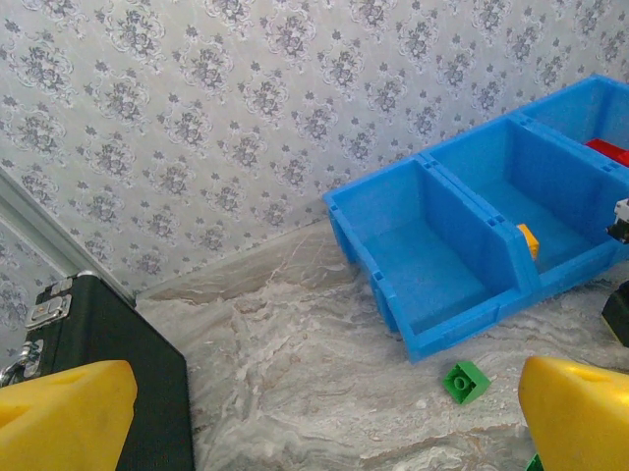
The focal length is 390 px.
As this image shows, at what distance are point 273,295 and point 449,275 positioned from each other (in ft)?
0.847

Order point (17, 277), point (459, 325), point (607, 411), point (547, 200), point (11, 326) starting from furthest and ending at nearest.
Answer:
point (547, 200), point (17, 277), point (11, 326), point (459, 325), point (607, 411)

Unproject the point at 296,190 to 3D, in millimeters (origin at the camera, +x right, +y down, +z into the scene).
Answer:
(-39, -76, 652)

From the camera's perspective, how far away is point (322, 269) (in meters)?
0.601

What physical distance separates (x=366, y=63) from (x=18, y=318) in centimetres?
56.8

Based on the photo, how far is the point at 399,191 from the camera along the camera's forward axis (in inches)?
22.37

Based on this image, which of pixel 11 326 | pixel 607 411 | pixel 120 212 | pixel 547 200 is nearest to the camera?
pixel 607 411

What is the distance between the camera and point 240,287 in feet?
2.032

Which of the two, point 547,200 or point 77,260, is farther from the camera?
point 77,260

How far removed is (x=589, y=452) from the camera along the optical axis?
7.0 cm

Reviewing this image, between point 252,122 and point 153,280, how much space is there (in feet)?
1.118

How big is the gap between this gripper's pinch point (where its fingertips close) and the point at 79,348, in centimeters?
31.4

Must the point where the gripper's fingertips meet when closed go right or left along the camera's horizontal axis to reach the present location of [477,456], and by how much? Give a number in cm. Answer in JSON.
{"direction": "right", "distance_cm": 15.4}

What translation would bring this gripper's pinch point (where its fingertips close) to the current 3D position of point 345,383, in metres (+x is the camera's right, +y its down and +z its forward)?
(0.030, 0.142, 0.370)

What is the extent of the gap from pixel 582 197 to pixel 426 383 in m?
0.307

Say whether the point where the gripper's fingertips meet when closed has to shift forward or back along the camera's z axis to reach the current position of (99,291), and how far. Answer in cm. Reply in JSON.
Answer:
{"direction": "forward", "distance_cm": 29.7}

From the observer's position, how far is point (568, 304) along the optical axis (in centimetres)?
45.7

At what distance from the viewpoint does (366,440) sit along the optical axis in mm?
412

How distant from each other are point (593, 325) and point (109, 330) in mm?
520

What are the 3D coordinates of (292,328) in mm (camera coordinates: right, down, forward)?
(-38, 129, 539)

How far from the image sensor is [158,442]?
1.240 ft

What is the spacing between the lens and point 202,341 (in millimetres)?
561

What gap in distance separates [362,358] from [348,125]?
1.145ft

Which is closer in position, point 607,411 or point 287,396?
point 607,411

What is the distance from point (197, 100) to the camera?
1.697ft

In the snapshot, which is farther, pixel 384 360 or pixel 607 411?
pixel 384 360

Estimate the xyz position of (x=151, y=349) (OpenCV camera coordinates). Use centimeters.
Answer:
(-19.4, 13.2, 44.4)
